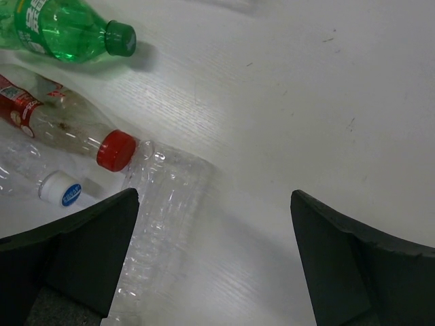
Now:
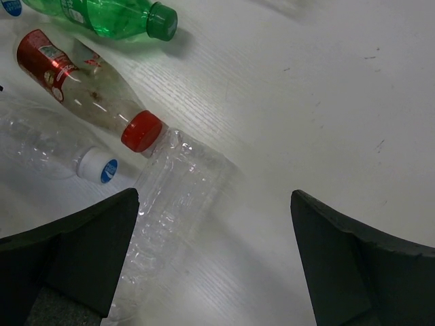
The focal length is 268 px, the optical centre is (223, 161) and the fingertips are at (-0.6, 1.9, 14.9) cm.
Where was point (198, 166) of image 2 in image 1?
[177, 172]
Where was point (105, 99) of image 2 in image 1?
[73, 127]
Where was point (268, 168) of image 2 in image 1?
[247, 163]
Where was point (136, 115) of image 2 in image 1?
[107, 136]
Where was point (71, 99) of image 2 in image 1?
[41, 133]
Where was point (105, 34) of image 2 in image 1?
[69, 60]
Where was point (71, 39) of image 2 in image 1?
[31, 76]
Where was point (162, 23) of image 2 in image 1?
[119, 40]
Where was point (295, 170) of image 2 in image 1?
[274, 160]
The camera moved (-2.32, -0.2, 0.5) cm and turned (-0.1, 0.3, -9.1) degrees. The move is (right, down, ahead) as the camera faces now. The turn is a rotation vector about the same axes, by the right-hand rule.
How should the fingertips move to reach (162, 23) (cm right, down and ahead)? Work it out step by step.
Same point in image 1: (119, 40)
Lens distortion: small
With the camera's turn undone = (119, 40) rotated by (0.1, -0.3, 9.1) degrees = (138, 24)
Disparity in x = 138 - 162 = -24 px
Pixels from centre = 138 - 223 = -85 px
Depth = (focal length * move right - pixels from centre * move ahead) / disparity = (268 * (-2.32) - (-85) * 0.5) / (-24) = (-621.76 - (-42.5)) / (-24) = -579.26 / (-24) = 24.1 cm
Right of the camera: about -5.6 cm
Down from the camera: about -12.5 cm
From the fingertips = (right, down, depth) - fingertips = (-5.6, -12.5, 24.1) - (-0.6, 1.9, 14.9) = (-5.0, -14.4, 9.2) cm
Between the fingers? no
